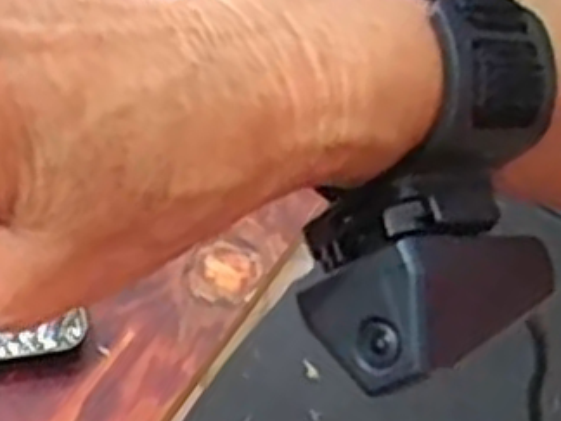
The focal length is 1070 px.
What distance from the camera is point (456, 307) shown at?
9.82 inches

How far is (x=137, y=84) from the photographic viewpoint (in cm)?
19.5

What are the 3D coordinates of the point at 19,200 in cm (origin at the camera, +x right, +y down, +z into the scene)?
(-4.6, -0.2, 18.6)

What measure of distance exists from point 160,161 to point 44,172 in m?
0.023

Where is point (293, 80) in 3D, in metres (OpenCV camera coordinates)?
(0.002, -0.026, 0.219)

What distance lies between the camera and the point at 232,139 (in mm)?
208

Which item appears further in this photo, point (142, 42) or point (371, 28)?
point (371, 28)

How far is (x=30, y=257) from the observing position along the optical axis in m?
0.194

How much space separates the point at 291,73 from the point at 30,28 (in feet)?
0.187

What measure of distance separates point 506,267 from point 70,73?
0.435 feet

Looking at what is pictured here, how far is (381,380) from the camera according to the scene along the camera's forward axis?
242mm

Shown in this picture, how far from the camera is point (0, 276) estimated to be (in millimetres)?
195

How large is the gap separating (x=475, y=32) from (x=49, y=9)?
98 mm

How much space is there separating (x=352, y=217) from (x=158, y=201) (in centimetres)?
7.5

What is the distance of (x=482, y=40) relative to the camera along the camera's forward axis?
24.3 cm

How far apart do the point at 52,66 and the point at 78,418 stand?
27.1cm

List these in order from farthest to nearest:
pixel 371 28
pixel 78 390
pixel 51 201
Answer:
1. pixel 78 390
2. pixel 371 28
3. pixel 51 201

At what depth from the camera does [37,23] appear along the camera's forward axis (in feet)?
0.621

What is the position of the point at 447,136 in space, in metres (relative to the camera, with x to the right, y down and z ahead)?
(0.037, -0.017, 0.248)

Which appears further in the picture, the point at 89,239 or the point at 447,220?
the point at 447,220

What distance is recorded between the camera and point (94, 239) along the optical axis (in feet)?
0.645

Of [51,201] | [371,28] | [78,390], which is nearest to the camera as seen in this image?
[51,201]

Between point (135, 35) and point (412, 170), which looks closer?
point (135, 35)
